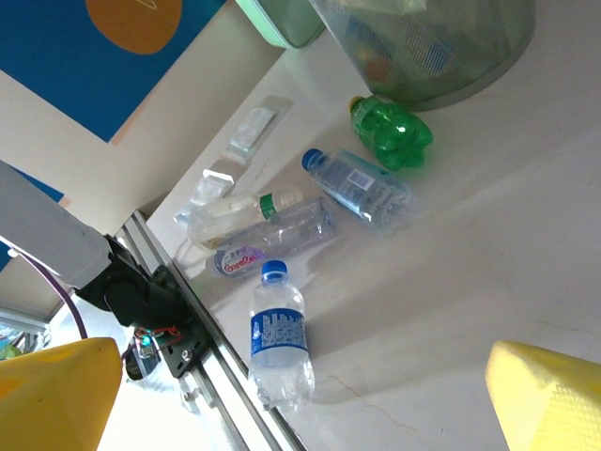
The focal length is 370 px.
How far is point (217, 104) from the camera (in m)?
0.772
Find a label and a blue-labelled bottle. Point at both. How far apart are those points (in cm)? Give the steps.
Label: pixel (276, 328), depth ≈ 36.1 cm
Blue-labelled bottle: pixel (374, 194), depth ≈ 37.5 cm
Offset across the image ≈ 16.4 cm
Depth offset = 37.5 - 36.1 = 1.4 cm
Straight-line distance = sqrt(offset across the image^2 + depth offset^2) = sqrt(16.4^2 + 1.4^2) = 16.5 cm
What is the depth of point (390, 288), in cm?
37.4
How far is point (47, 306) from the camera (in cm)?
74.6
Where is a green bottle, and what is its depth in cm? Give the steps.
Pixel: (387, 129)
Opposite edges: (370, 149), (408, 111)
Apparent span = sqrt((408 - 370)^2 + (149 - 111)^2) = 54 px
True span ≈ 5.6 cm
Distance from the camera = focal length * true span / apparent span = 370 * 5.6 / 54 = 38.4 cm
